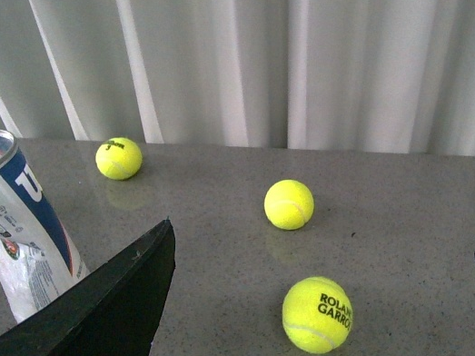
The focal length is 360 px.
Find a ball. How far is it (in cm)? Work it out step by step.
Position in the image: (317, 310)
Edges: (282, 315), (352, 315)
Apparent size = 352 − 282 = 70 px
Physical size ≈ 6.6 cm
Depth = focal length × physical size / apparent size = 360 × 6.6 / 70 = 33.9 cm
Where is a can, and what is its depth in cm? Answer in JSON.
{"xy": [42, 264], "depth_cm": 28.7}
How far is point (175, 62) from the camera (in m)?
0.638
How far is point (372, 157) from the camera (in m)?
0.678
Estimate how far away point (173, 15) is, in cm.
59.9
